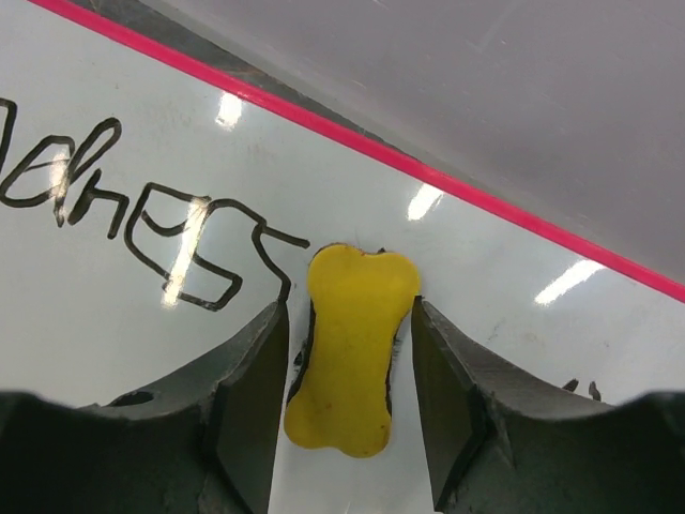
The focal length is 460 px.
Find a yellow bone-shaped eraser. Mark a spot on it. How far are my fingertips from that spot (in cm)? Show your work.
Where the fingertips would meet: pixel (350, 310), depth: about 15.0 cm
Yellow bone-shaped eraser: pixel (353, 343), depth: about 15.2 cm
Forward = object depth - fingertip depth = 15.2 - 15.0 = 0.2 cm
Right of the fingertips: about 0.1 cm
Down from the fingertips: about 1.1 cm
Distance = sqrt(forward^2 + right^2 + down^2) = sqrt(0.2^2 + 0.1^2 + 1.1^2) = 1.1 cm
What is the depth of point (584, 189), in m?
0.423
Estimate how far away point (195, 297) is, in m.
0.169
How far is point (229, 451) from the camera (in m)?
0.078
